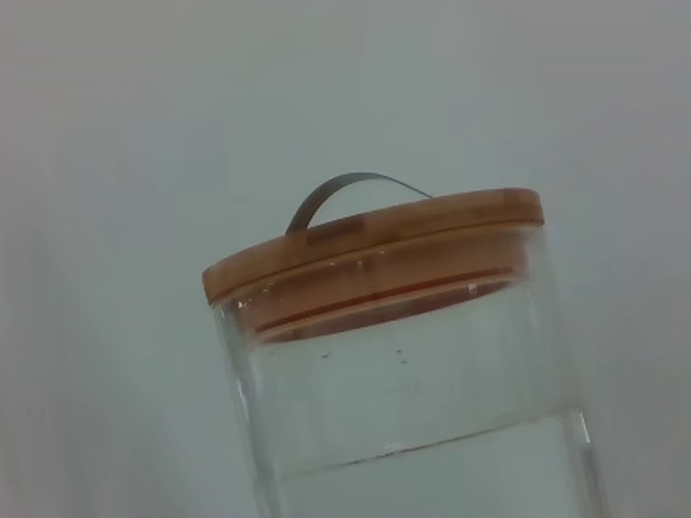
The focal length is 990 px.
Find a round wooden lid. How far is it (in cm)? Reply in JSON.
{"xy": [484, 211], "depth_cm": 39.1}
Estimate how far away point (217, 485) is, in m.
0.879
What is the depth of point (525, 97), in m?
0.569
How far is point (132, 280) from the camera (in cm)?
92.0
